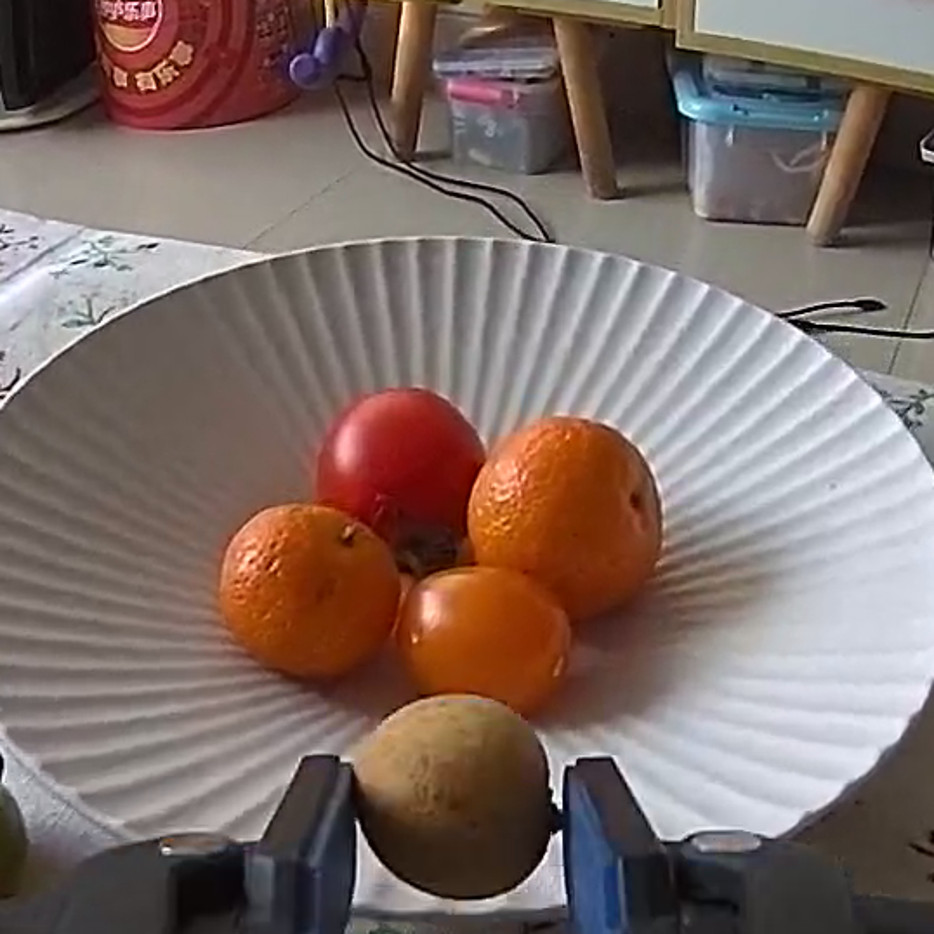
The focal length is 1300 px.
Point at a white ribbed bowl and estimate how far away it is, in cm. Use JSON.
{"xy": [778, 655], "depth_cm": 24.8}
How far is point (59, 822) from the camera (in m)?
0.24
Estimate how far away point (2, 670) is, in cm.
22.4
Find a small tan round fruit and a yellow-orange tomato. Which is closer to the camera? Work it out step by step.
Small tan round fruit: at (460, 818), depth: about 13.3 cm
Yellow-orange tomato: at (480, 631), depth: about 24.7 cm
Comparison: 13.3 < 24.7
Closer to the camera: small tan round fruit
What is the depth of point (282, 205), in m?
1.25
